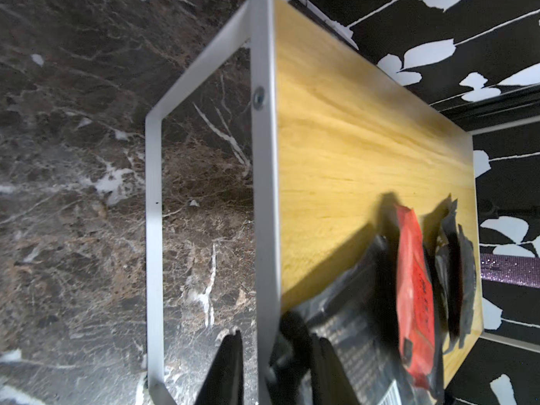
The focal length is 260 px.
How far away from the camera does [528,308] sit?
573 millimetres

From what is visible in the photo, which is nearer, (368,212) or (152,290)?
(368,212)

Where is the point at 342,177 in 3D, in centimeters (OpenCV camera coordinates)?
(3.2, -1.0, 11.3)

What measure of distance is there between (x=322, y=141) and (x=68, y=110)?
0.598ft

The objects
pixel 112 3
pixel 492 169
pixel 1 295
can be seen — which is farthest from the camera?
pixel 492 169

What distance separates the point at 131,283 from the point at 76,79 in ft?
0.47

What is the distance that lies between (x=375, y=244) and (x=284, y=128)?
0.07 m

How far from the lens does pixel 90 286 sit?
191 mm

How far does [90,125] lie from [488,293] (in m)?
0.86

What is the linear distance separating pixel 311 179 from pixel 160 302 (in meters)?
0.18

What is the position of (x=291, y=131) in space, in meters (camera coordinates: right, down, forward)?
(0.008, -0.024, 0.094)

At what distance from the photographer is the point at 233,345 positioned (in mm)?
78

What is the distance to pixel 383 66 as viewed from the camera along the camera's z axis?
520mm

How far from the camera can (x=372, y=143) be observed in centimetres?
13.2

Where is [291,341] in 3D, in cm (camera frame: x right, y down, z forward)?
(0.7, 4.3, 8.6)

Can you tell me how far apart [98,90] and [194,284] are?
161mm

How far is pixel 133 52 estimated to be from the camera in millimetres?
215

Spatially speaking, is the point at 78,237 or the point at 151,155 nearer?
the point at 78,237

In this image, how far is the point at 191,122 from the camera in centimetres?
24.3

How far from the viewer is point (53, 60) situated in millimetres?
184

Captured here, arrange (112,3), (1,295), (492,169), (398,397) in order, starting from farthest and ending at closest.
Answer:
(492,169)
(112,3)
(1,295)
(398,397)

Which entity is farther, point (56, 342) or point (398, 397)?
point (56, 342)

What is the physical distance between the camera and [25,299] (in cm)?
17.0
